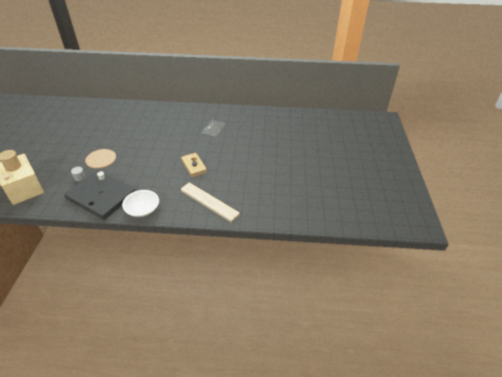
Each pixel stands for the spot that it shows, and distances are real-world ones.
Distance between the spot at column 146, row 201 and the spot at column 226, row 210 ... 22.2 cm
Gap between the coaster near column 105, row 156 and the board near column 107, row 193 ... 3.0 cm
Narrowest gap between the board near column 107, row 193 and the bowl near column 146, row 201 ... 1.0 cm
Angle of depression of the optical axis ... 43°
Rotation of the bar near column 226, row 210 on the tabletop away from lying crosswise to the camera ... 38°
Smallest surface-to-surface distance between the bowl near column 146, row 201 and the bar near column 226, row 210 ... 7.3 cm
